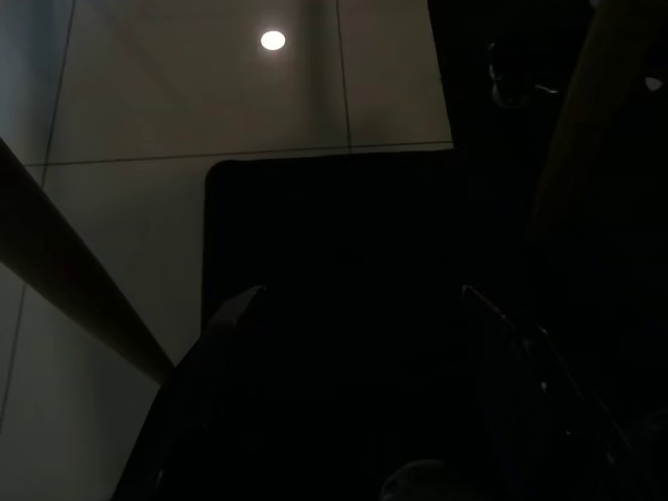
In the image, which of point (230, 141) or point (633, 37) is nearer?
point (633, 37)

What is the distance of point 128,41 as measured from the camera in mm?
892

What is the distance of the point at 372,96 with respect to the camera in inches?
33.75

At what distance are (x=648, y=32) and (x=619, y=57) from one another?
0.078ft

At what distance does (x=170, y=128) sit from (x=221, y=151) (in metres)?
0.118

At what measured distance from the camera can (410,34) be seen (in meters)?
0.905

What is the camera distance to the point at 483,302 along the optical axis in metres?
0.096

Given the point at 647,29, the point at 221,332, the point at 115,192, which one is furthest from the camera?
the point at 115,192

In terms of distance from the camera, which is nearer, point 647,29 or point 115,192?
point 647,29

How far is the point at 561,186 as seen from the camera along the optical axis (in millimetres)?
517

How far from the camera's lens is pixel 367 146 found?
0.823m

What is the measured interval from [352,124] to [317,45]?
211 mm

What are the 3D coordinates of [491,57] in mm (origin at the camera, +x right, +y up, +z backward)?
(280, 345, -751)

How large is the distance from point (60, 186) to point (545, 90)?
3.044 feet

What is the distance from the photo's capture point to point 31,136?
2.686ft

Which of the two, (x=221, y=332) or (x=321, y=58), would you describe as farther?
(x=321, y=58)

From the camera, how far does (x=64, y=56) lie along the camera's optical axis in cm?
87.7

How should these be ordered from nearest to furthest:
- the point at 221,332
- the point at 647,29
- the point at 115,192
the point at 221,332, the point at 647,29, the point at 115,192

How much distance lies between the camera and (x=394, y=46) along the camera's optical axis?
89.6 cm

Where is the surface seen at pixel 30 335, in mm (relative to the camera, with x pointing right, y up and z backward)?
(-512, -145, -691)

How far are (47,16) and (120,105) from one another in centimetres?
30.7

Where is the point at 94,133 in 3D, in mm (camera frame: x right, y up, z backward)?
(-479, 230, -821)

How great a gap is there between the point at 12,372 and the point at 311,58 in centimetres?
79.8
